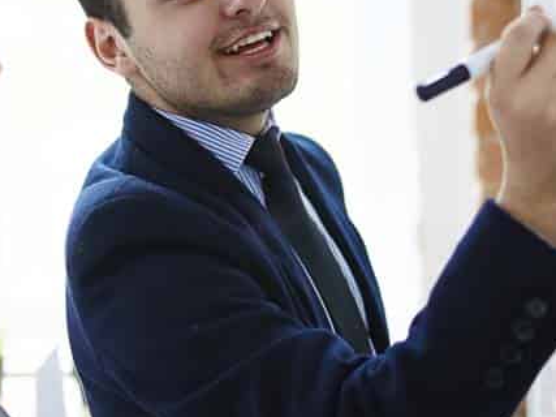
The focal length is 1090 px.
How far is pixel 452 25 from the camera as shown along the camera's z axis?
216 centimetres

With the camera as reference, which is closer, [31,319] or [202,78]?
[202,78]

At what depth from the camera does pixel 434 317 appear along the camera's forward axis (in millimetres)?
793

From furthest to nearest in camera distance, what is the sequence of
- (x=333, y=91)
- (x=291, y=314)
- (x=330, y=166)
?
(x=333, y=91), (x=330, y=166), (x=291, y=314)

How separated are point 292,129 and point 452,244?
1.68 ft

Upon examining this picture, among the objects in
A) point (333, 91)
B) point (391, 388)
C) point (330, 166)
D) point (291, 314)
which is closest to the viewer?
point (391, 388)

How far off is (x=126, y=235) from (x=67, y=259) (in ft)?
0.31

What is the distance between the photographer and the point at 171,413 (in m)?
0.95

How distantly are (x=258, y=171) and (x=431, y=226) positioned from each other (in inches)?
42.5

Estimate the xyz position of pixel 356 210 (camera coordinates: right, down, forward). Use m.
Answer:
(0.18, 0.00, 2.52)

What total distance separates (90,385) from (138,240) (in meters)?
0.24

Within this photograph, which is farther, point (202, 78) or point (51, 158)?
point (51, 158)

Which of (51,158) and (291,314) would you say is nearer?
(291,314)

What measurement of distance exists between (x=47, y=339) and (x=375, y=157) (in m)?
0.91

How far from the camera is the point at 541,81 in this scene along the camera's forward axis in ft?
2.60

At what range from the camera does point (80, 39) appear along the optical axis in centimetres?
255

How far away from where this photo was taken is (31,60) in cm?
256

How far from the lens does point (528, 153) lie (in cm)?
79

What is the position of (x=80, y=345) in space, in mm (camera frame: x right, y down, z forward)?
(-212, 148, 1162)

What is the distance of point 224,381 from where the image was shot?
2.93 ft

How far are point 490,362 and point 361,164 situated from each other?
5.72 ft

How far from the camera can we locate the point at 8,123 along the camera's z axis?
259cm

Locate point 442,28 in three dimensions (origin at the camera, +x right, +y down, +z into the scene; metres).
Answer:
(0.32, -0.35, 2.17)
